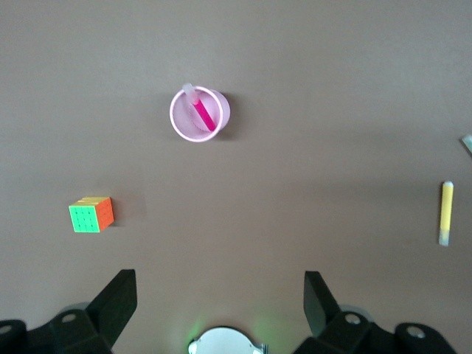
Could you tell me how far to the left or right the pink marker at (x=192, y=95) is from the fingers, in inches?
left by 2.5

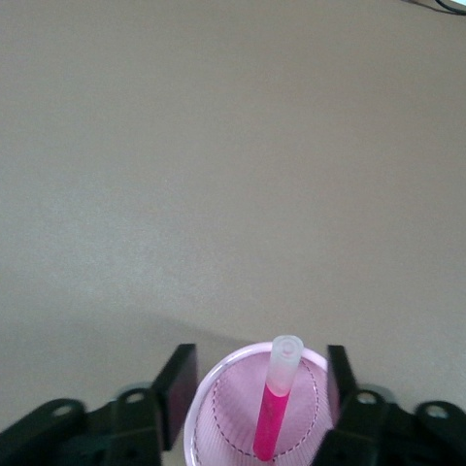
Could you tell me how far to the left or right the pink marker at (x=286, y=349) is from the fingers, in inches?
right by 0.5

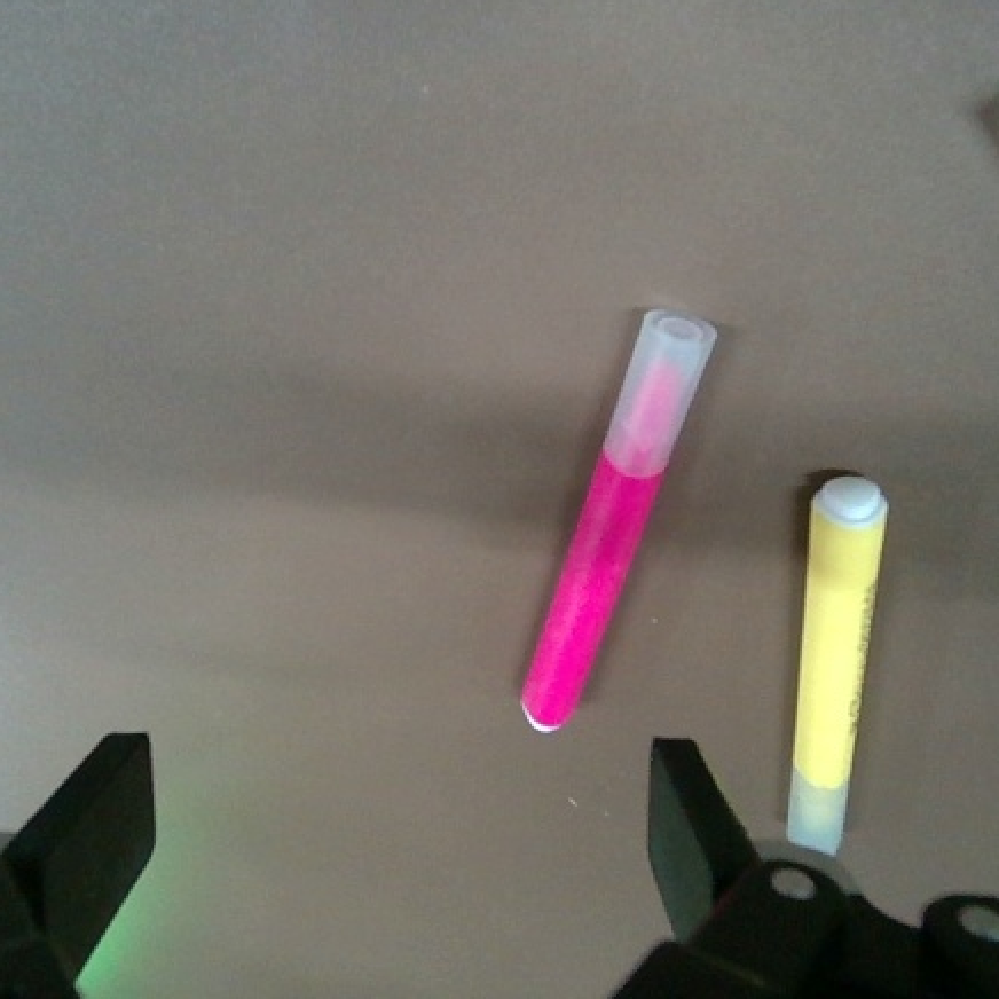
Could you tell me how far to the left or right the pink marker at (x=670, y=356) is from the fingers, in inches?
right by 2.2

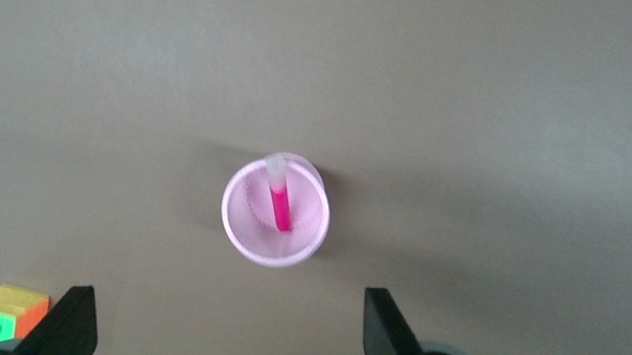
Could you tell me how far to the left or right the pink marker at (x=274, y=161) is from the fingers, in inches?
right by 0.9

